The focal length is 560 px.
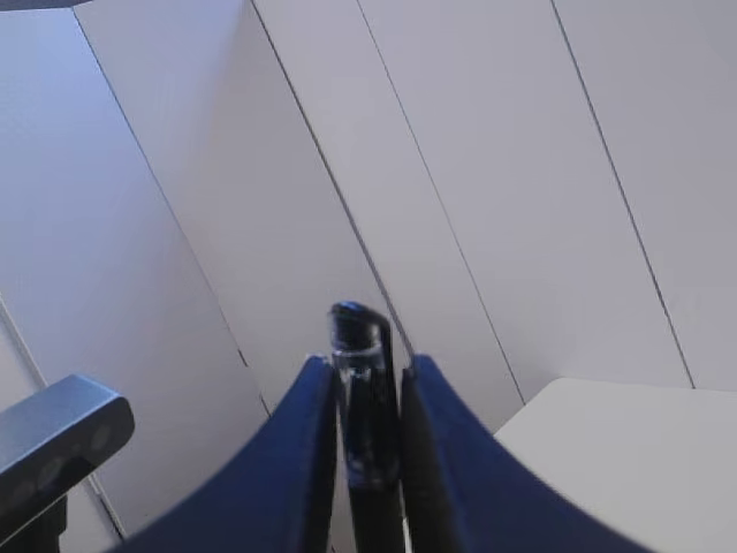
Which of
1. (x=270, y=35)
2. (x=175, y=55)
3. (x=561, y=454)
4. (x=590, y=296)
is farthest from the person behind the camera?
(x=270, y=35)

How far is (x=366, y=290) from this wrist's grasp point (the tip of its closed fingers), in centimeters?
141.8

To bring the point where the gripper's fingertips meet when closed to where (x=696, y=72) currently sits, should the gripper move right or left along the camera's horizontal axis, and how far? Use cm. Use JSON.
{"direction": "right", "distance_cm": 43.9}

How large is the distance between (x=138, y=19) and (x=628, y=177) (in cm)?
107.3

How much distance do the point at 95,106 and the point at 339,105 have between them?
1.744ft

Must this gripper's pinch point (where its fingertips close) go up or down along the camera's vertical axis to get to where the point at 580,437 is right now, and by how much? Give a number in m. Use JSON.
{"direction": "down", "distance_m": 0.290}

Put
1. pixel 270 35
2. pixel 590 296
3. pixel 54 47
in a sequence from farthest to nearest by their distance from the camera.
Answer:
pixel 270 35, pixel 54 47, pixel 590 296

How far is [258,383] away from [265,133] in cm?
61.9

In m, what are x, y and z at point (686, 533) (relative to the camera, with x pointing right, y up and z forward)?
(0.390, -0.345, 0.702)

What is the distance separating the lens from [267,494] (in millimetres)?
70

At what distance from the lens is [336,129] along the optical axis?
4.619ft

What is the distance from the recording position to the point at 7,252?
1.09 m

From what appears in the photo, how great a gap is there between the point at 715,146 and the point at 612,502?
51.9 centimetres

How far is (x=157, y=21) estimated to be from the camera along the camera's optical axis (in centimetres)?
129.0

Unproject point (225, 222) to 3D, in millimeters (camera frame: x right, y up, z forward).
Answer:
(-350, 75, 1357)

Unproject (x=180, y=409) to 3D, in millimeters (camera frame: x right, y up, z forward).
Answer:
(-427, -347, 1272)

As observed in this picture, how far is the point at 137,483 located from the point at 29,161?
698mm

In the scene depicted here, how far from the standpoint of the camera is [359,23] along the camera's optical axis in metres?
1.19

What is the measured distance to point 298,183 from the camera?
1.45m

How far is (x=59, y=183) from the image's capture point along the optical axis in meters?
1.16

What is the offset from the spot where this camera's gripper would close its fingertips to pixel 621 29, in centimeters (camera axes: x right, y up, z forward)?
(36.0, 34.8, 69.6)

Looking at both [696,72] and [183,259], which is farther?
[183,259]

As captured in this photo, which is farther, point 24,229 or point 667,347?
point 24,229

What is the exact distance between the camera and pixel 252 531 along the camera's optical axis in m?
0.06

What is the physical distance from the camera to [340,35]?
1252 millimetres

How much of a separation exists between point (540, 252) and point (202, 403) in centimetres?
82.0

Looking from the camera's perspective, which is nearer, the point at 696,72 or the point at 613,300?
the point at 696,72
